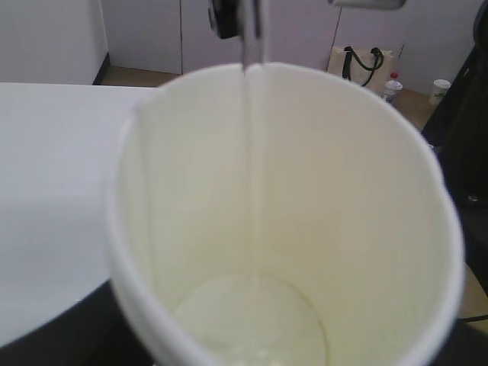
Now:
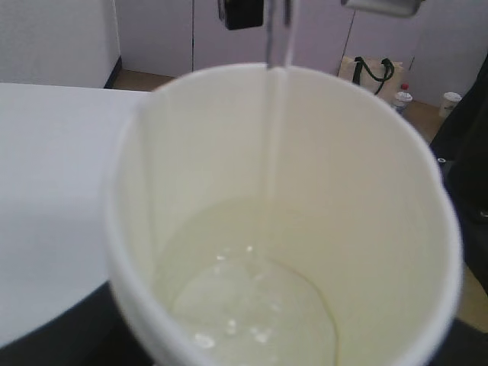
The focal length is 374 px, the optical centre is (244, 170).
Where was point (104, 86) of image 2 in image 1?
[93, 82]
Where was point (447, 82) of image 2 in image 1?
[436, 70]
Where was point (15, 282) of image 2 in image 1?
[3, 283]
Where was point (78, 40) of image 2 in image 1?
[63, 36]
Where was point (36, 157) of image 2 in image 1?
[22, 156]
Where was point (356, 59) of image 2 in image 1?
[346, 49]
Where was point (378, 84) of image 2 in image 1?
[368, 73]
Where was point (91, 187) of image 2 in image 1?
[79, 185]
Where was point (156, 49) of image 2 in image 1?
[144, 44]
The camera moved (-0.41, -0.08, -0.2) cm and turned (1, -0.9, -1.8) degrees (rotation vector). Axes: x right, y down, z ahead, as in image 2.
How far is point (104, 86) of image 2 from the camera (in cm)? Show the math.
Match in image 1: (93, 82)
Lens distortion: small
Without the rotation = (93, 82) rotated by (-1, 0.9, 1.8) degrees = (103, 85)
Disparity in x = 103 - 104 = -1 px, too small to triangulate
Depth ~ 164.1 cm
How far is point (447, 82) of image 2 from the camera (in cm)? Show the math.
Match in image 1: (436, 70)
Lens distortion: small
Without the rotation = (436, 70) rotated by (-1, 0.9, 1.8) degrees = (446, 82)
Disparity in x = 446 - 447 = -1 px, too small to triangulate
Depth ~ 208.4 cm
